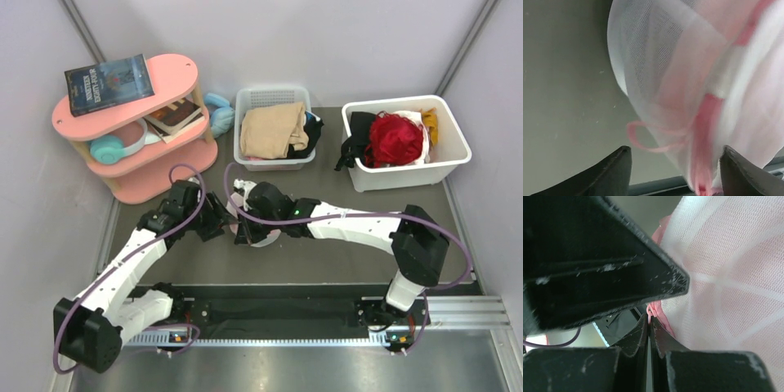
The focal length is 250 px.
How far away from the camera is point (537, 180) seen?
9.47 inches

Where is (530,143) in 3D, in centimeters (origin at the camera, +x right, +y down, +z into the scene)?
(-10.9, 4.1, 22.3)

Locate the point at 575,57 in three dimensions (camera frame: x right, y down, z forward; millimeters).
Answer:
(-65, -34, 216)

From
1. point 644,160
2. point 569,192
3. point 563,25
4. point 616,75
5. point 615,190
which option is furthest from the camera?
point 644,160

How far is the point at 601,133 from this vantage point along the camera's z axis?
0.852 feet

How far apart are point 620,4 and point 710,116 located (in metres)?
0.12

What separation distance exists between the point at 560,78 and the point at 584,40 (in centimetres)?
3.8

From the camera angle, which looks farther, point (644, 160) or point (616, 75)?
point (644, 160)

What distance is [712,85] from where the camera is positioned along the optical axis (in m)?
0.13

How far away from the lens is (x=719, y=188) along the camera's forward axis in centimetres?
15.1

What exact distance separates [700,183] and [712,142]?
1.17 inches

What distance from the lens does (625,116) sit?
0.27 metres

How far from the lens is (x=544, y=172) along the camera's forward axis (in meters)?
0.24

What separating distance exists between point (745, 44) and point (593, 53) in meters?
0.14

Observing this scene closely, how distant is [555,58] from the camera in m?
0.21

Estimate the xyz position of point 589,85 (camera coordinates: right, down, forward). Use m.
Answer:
(-0.058, -0.011, 0.232)

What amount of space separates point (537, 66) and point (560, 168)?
106mm

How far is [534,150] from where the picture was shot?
0.23 m

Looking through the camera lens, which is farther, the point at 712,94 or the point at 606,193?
the point at 712,94

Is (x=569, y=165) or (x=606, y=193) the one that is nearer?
(x=606, y=193)

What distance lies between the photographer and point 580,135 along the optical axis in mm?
247

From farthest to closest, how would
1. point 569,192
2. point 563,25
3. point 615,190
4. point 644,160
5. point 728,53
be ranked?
point 644,160
point 563,25
point 728,53
point 615,190
point 569,192

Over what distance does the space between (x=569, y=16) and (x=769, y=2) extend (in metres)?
0.15
